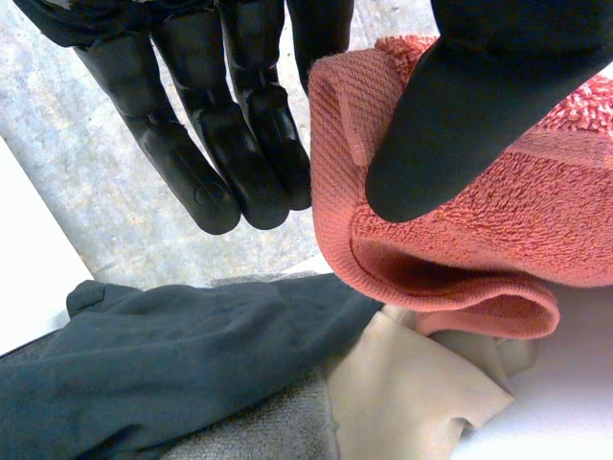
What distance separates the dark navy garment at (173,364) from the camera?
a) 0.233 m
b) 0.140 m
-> a
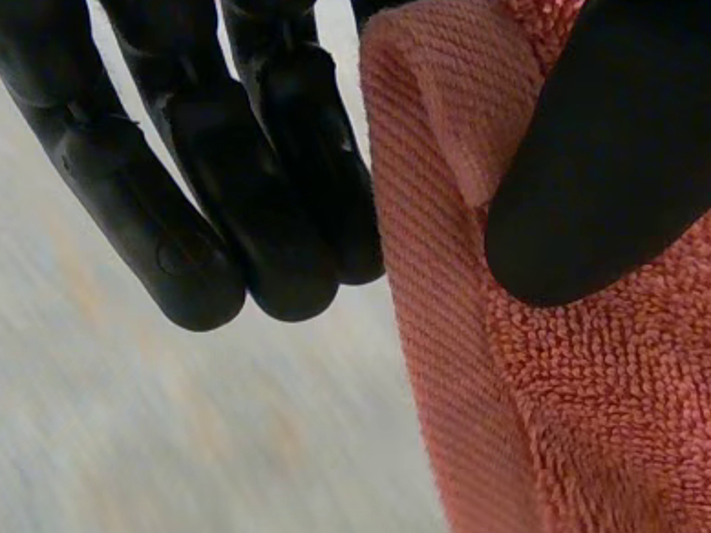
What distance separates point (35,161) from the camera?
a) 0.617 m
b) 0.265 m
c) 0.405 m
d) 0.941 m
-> a
